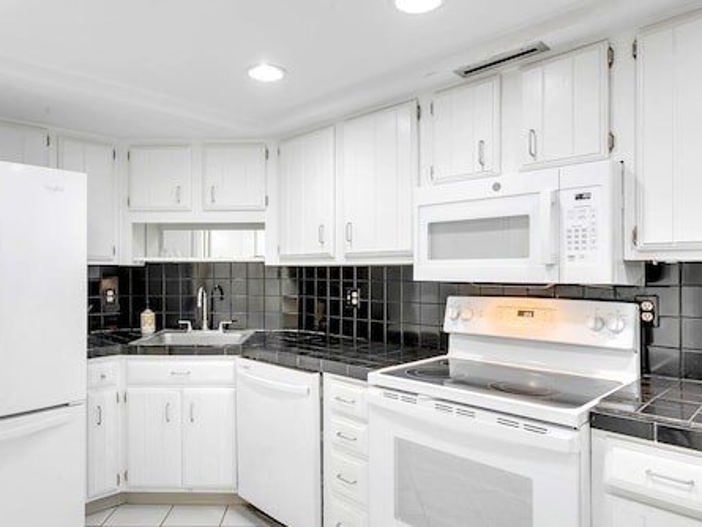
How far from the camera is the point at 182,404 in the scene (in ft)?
8.57

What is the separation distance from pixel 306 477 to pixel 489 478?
3.22 feet

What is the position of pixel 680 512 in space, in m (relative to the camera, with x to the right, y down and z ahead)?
(0.86, 0.65, 1.31)

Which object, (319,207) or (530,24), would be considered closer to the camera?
(530,24)

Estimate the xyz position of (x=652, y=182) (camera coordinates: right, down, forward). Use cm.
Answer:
(101, -27, 172)

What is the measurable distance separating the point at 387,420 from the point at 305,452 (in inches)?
23.0

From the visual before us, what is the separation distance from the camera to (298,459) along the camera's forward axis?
2.29m

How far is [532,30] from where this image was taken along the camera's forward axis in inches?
72.9

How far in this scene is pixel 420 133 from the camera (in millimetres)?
2345

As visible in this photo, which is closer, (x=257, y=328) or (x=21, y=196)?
(x=21, y=196)

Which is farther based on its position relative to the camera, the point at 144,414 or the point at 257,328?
the point at 257,328

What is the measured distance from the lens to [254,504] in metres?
2.50

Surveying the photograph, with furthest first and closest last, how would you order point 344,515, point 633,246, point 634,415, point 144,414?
point 144,414
point 344,515
point 633,246
point 634,415

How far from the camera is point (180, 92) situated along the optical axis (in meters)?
2.38

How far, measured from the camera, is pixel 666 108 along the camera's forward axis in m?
1.69

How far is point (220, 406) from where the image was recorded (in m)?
2.63

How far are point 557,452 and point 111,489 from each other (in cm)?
231

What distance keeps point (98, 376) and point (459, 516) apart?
1934 millimetres

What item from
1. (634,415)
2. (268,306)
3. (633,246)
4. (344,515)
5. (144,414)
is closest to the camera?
(634,415)

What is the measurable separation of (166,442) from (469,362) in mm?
1689

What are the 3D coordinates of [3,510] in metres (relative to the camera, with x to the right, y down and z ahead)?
(-1.51, 1.07, 1.98)

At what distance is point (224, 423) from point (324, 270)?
43.8 inches

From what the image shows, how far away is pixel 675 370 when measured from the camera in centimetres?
190
